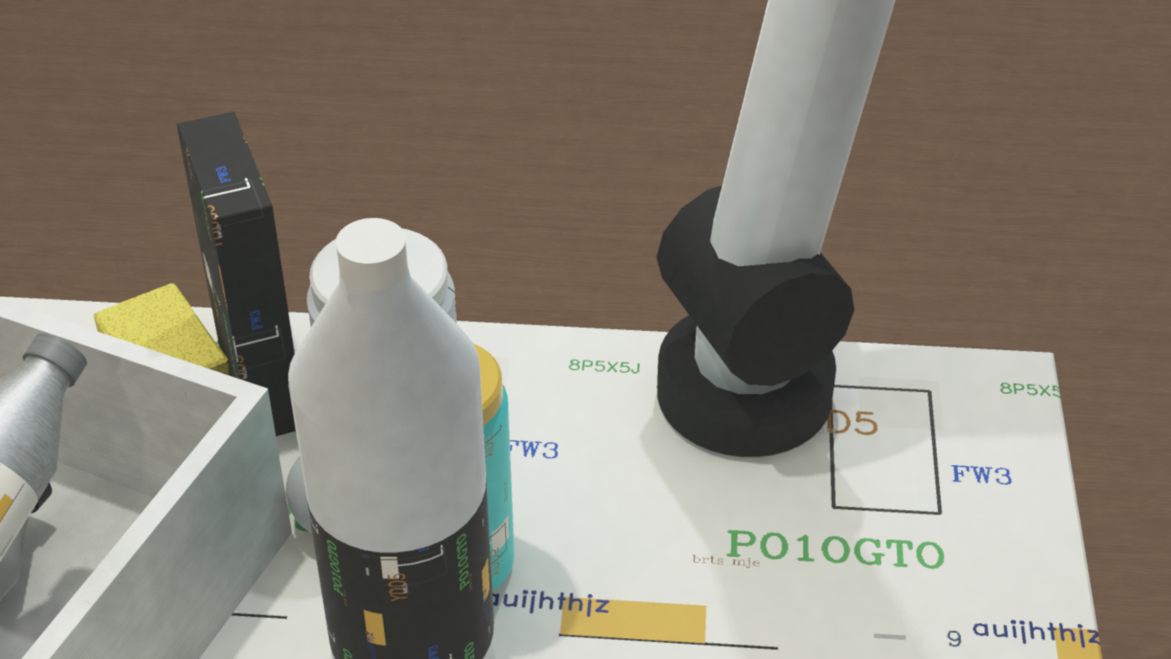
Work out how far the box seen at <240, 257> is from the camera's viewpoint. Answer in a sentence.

The camera is separated from the box seen at <240, 257> by 101.9 cm.

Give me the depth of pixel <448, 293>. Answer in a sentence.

The image puts pixel <448, 293> at a depth of 105.2 cm.

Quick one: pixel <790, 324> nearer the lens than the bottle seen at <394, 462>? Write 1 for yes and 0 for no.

0

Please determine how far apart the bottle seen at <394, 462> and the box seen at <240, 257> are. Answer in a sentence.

The box seen at <240, 257> lies at a distance from the bottle seen at <394, 462> of about 25.4 cm.

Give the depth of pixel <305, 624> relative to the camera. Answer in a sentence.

The depth at pixel <305, 624> is 101.7 cm.

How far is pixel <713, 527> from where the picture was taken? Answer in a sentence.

The camera is separated from pixel <713, 527> by 106.9 cm.

